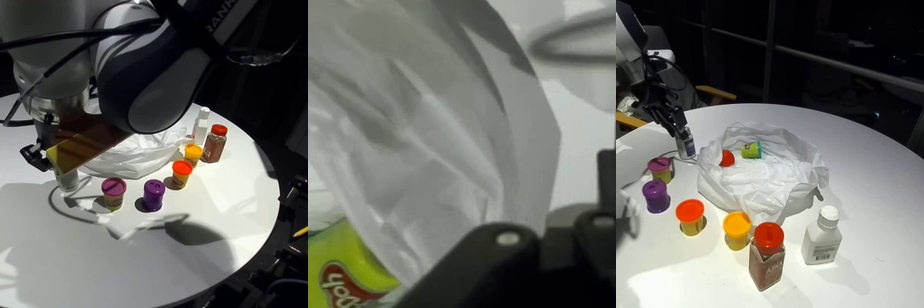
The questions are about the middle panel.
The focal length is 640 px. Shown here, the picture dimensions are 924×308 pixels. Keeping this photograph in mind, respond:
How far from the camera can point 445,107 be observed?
0.668 ft

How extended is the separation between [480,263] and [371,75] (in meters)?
0.087

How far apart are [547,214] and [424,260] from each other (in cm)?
8.6

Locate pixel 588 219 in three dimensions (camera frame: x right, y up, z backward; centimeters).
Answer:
(2.5, -1.3, -12.6)

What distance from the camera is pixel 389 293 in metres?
0.327

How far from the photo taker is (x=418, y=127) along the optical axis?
0.198 metres

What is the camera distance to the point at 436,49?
20.6 cm

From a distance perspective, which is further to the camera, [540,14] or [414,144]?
[540,14]

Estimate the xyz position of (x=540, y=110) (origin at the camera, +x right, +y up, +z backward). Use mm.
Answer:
(31, 17, -254)

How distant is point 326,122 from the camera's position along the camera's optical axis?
19.8 cm

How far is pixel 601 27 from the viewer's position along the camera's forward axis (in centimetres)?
21.9

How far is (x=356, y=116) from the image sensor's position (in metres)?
0.194

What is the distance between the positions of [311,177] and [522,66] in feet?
0.411

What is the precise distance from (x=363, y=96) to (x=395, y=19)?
2.6cm

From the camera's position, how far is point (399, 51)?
0.625 ft

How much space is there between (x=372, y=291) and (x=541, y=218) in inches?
3.16

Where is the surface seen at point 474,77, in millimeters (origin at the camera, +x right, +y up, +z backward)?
(4, 26, -220)

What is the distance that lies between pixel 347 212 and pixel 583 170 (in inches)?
3.95

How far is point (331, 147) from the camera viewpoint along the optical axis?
0.668 feet

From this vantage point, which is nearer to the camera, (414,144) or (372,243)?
(414,144)
